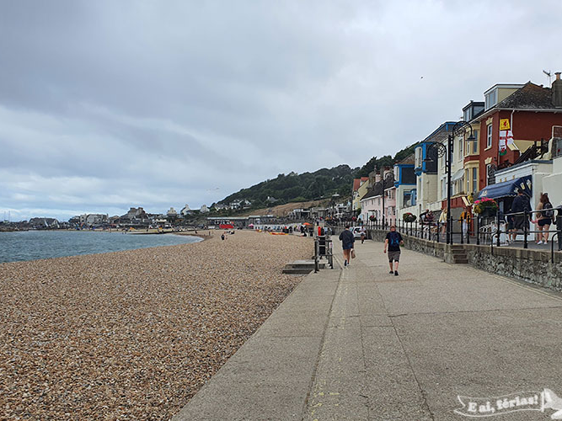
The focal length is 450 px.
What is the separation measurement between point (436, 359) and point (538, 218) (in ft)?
36.0

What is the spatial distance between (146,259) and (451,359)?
25383 millimetres

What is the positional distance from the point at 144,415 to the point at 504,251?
10896 mm

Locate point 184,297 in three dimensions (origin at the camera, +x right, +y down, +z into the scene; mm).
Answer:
(-2872, 2608, 13237)

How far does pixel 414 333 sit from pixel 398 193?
46916 mm

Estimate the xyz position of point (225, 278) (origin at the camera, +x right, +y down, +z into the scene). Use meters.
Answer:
(-2.20, 2.69, 17.56)

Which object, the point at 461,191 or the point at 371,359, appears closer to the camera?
the point at 371,359

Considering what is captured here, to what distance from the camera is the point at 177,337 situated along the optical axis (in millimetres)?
8536

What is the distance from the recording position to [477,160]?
101 feet

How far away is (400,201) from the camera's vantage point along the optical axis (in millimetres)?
51376

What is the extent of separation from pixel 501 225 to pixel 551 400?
16335 mm

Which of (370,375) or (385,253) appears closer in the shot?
(370,375)

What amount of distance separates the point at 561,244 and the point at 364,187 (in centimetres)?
6805

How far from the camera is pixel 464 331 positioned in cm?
634

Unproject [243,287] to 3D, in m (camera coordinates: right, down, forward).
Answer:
(-1.24, 2.58, 14.83)

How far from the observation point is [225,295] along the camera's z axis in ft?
43.9

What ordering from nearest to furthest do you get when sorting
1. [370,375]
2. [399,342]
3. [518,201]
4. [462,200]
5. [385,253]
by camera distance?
[370,375] → [399,342] → [518,201] → [385,253] → [462,200]

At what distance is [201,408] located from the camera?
426cm

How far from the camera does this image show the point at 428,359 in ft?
16.8

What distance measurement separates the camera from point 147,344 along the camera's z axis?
8073 millimetres

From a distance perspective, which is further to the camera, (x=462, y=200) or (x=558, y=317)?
(x=462, y=200)

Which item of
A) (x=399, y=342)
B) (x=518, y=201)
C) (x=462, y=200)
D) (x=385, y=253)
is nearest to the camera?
(x=399, y=342)

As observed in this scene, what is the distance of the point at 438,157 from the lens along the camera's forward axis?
3846 cm
